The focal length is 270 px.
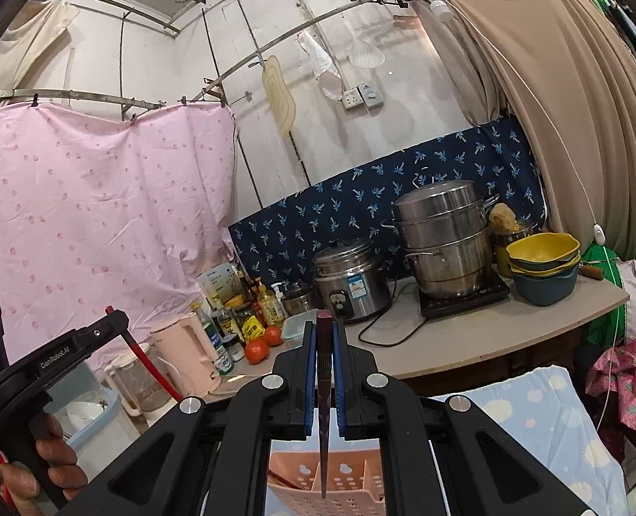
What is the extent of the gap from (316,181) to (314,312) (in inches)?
24.44

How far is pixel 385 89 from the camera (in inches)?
40.29

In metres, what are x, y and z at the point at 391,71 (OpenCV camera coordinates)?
(0.336, -0.878, 0.987)

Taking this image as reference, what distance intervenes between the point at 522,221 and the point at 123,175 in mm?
1523

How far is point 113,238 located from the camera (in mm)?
712

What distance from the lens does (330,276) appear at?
89.9 centimetres

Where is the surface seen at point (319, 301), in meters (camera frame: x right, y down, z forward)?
(0.006, 0.187, 1.148)

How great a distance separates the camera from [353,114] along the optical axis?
1.10 m

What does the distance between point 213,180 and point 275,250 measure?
1.524ft

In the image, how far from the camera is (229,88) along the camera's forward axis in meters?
1.22

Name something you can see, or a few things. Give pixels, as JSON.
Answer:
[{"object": "light blue patterned cloth", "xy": [551, 426]}, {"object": "dark maroon chopstick", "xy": [325, 405]}]

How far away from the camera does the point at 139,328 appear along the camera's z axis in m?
0.74

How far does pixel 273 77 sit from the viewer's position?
920mm

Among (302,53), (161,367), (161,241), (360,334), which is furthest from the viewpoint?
(302,53)

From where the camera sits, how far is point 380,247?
1121mm

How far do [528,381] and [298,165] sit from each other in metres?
1.23

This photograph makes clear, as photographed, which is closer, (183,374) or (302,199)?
(183,374)

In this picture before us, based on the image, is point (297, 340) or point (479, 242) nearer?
point (479, 242)
